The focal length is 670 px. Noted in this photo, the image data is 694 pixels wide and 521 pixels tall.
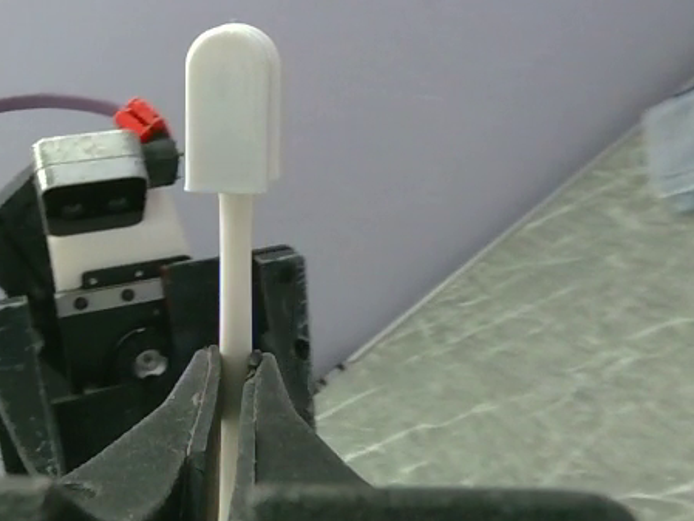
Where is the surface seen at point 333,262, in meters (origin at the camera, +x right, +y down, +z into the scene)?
(-0.019, 0.002, 0.812)

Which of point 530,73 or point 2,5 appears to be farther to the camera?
point 530,73

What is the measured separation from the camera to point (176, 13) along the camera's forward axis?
0.664 meters

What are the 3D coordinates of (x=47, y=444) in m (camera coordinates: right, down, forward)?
(-0.118, 0.073, 0.250)

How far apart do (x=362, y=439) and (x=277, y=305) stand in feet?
1.468

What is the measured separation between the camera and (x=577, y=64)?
80.7 centimetres

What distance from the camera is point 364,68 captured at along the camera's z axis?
73.8 centimetres

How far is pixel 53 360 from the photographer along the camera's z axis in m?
0.278

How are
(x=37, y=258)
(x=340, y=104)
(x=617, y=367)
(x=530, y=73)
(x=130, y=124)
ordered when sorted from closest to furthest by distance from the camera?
(x=130, y=124)
(x=37, y=258)
(x=617, y=367)
(x=340, y=104)
(x=530, y=73)

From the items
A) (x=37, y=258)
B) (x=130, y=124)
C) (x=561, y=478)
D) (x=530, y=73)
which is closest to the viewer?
(x=130, y=124)

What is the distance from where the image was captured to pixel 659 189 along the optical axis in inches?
25.67

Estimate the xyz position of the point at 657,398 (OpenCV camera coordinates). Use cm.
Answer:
(23.4, 10.5, 53.7)

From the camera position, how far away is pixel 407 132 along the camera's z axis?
0.779 m

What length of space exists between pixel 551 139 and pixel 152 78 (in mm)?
468

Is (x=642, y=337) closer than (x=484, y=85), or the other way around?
(x=642, y=337)

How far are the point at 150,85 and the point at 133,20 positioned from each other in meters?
0.065

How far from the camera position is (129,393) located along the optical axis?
0.939ft

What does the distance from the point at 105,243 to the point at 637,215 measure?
56.7cm

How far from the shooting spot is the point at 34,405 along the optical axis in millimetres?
250

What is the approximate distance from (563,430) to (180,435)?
1.720 feet

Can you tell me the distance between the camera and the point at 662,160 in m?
0.677

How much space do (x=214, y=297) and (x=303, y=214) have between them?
0.494 metres

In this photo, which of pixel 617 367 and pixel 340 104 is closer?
pixel 617 367
